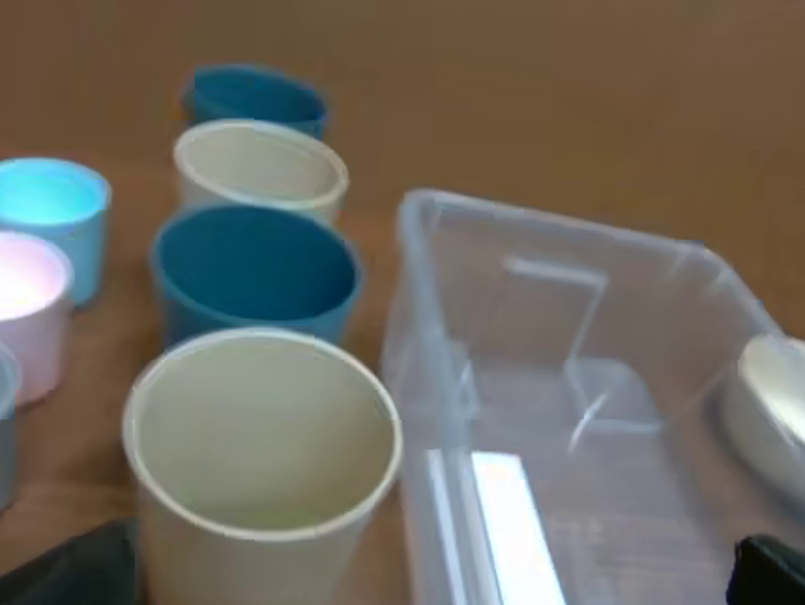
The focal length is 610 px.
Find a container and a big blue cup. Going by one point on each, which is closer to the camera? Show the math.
Container: pixel (573, 326), depth ~ 51.2 cm
Big blue cup: pixel (236, 92), depth ~ 43.1 cm
Compare the depths: 43.1 < 51.2
Closer: big blue cup
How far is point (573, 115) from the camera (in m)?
0.63
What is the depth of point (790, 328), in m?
0.73
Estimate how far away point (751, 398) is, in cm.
44.3
